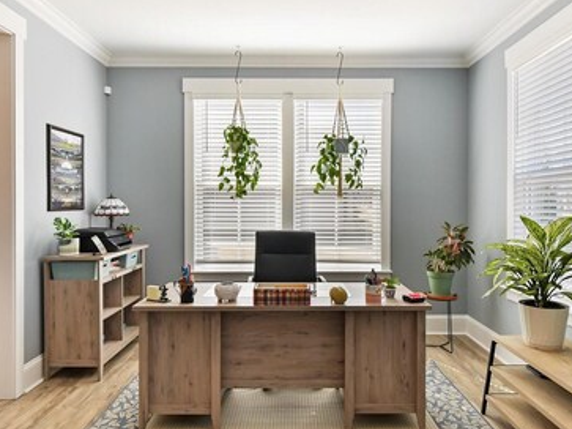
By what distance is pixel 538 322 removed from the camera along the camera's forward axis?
263 centimetres

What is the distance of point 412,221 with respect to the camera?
191 inches

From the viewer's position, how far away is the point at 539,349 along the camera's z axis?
2653mm

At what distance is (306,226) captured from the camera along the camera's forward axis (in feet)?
16.0

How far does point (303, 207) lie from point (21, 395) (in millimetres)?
2836

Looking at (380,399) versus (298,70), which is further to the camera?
(298,70)

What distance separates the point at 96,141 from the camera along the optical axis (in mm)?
4629

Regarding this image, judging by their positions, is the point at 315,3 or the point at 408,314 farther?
the point at 315,3

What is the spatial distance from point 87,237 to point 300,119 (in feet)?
7.52

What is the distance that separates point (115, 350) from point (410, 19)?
11.7 ft

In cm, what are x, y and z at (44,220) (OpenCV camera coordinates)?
(-183, 4, 368)

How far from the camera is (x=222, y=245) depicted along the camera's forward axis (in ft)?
16.1

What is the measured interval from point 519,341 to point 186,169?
3.35 meters

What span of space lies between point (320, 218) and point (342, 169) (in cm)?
56

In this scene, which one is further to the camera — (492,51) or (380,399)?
(492,51)

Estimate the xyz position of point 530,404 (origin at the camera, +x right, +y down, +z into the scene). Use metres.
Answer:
(1.39, 1.08, 2.73)

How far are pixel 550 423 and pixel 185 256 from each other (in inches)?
135

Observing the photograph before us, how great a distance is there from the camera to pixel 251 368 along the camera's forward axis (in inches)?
114

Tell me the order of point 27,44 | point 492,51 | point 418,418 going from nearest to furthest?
point 418,418 → point 27,44 → point 492,51

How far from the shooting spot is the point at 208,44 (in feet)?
14.5

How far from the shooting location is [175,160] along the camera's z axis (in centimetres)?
488

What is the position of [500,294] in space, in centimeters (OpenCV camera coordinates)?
(180, 67, 401)

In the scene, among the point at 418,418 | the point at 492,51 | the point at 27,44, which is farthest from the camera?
the point at 492,51
